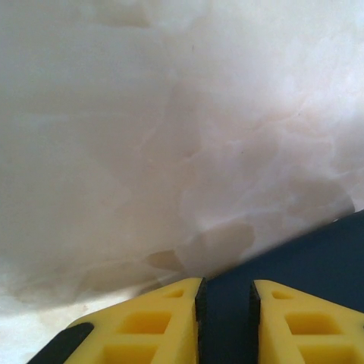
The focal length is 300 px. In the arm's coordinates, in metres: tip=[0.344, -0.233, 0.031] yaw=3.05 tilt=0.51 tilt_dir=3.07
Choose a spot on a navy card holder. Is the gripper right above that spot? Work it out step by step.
Navy card holder: at (354, 288)
Going straight down, the gripper lands at: (223, 286)
Offset right in the picture ≈ 0.037 m
Offset up in the picture ≈ -0.002 m
Picture right, in the arm's axes = (cos(yaw), sin(yaw)) = (cos(3.05), sin(3.05)) = (-0.996, 0.091)
Picture up, in the arm's axes = (-sin(yaw), cos(yaw)) = (-0.091, -0.996)
Move = offset right * picture right + offset up * picture up = 0.037 * (-0.996, 0.091) + (-0.002) * (-0.091, -0.996) = (-0.037, 0.005) m
Target = tip + move = (0.344, -0.233) + (-0.037, 0.005) = (0.307, -0.228) m
Length of the move = sqrt((-0.037)^2 + 0.005^2) = 0.037 m
Lined up (within 0.02 m)? 0.037 >= 0.02, so no
